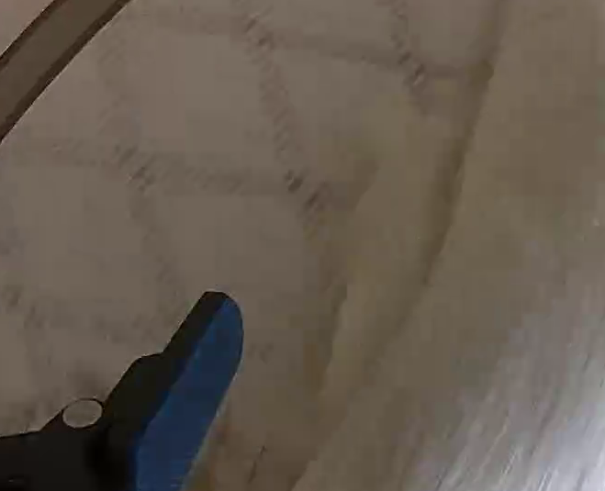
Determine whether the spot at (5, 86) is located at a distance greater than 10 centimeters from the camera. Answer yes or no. yes
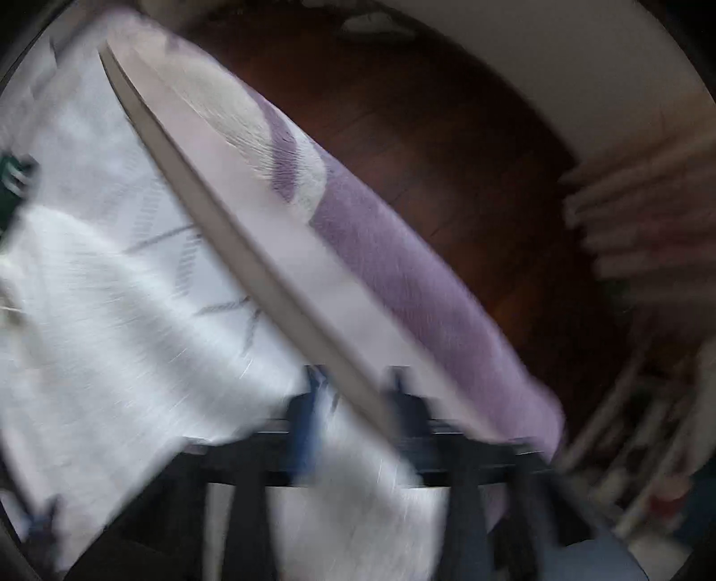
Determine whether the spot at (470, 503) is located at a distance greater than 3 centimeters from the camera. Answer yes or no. yes
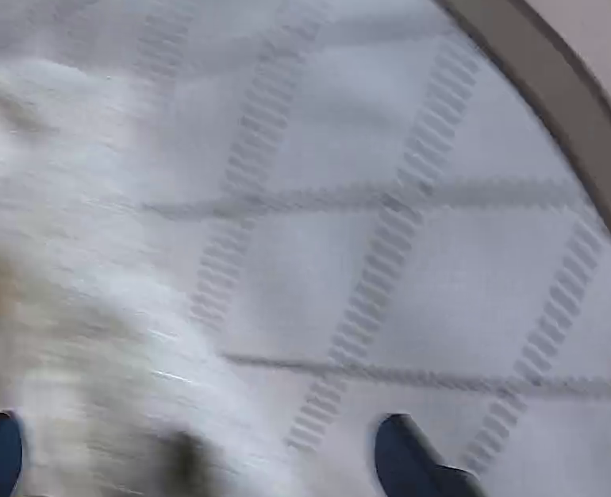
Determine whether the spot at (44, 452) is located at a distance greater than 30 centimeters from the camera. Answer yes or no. no
